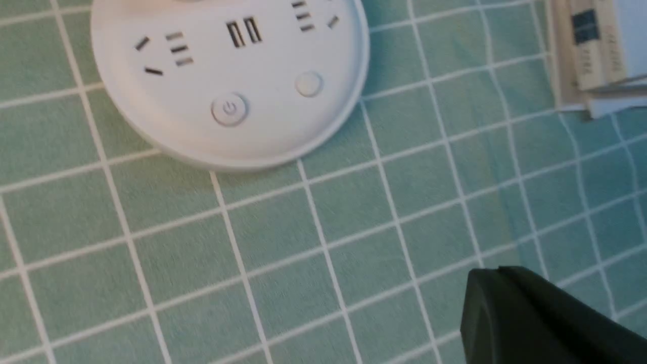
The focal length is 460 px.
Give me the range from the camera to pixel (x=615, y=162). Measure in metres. 0.324 metres
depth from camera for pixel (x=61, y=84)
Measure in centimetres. 21.9 centimetres
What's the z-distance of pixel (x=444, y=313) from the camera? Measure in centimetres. 28.0 centimetres
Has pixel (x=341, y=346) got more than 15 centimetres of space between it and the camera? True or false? true
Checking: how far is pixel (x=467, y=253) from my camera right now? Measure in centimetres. 28.7 centimetres
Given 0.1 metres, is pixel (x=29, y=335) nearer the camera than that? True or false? false
